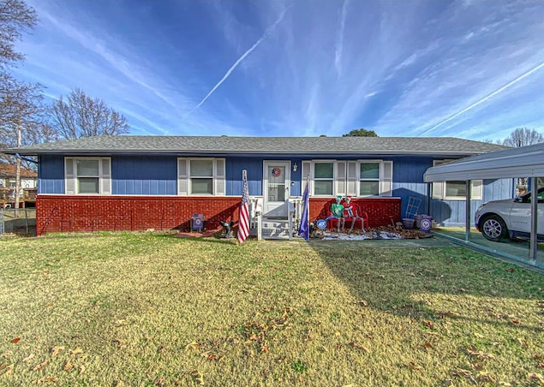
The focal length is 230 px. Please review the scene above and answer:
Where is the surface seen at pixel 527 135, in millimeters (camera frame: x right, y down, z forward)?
(33923, -7652, 30367)

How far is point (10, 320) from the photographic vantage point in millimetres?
2785

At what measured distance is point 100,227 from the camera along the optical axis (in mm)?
8480

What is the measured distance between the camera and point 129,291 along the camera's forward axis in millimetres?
3604

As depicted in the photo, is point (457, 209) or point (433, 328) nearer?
point (433, 328)

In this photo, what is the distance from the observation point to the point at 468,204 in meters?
6.51

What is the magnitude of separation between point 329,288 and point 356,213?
5.34m

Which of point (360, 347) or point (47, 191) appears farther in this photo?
point (47, 191)

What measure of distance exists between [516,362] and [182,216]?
8.62 metres

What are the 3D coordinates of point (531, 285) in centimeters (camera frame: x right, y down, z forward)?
(425, 151, 373)

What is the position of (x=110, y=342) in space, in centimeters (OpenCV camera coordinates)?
(-167, 155, 237)

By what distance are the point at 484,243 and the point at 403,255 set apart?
2835 mm

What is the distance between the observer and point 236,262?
4964 millimetres

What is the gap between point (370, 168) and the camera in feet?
28.9

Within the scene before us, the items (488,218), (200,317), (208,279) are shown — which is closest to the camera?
(200,317)

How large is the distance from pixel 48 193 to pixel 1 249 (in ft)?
9.50

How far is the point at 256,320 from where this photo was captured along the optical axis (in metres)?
2.77

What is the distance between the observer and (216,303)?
3196mm

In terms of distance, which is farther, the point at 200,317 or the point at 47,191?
the point at 47,191

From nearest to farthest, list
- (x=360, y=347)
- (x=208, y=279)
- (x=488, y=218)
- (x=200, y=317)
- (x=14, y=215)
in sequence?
(x=360, y=347) → (x=200, y=317) → (x=208, y=279) → (x=488, y=218) → (x=14, y=215)

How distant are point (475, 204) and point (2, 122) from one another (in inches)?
934

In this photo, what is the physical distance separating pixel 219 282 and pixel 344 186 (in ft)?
21.0

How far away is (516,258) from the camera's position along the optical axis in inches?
194
